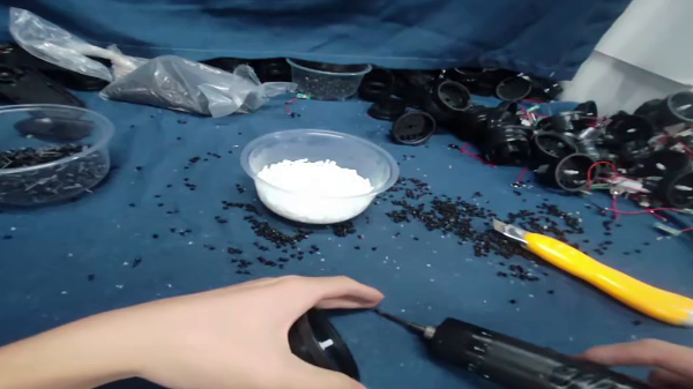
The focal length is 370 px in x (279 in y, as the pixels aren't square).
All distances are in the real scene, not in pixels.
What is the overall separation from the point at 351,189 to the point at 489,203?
17.2cm

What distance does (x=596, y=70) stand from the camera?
0.683 metres

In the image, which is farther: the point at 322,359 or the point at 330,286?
the point at 330,286

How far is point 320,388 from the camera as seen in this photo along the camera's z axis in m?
0.153

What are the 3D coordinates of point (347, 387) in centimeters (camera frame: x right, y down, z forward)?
(0.0, 11.4, 16.2)

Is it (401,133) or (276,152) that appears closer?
(276,152)

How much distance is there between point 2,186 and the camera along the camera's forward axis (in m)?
0.286

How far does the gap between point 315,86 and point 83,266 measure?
48.8cm

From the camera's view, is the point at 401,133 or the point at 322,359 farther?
the point at 401,133

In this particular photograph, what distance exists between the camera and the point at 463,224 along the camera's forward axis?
373 mm

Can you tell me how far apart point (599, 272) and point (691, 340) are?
8.5 centimetres

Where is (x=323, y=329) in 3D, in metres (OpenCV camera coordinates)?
(-0.014, 0.111, 0.225)

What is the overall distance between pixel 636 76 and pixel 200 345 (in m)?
0.773

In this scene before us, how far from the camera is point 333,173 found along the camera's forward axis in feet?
1.205

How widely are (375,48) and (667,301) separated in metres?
0.560

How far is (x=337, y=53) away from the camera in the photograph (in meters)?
0.592

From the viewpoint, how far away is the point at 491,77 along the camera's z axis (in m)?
0.706

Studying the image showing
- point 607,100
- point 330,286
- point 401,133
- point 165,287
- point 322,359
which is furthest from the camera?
point 607,100

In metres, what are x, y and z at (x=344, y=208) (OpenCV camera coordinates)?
(-0.002, 0.017, 0.324)

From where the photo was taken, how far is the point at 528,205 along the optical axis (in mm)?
422

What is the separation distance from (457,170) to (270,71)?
36.8 centimetres

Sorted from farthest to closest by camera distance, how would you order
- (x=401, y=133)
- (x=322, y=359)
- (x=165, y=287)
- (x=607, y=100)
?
(x=607, y=100) → (x=401, y=133) → (x=165, y=287) → (x=322, y=359)

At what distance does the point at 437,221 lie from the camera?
0.369 m
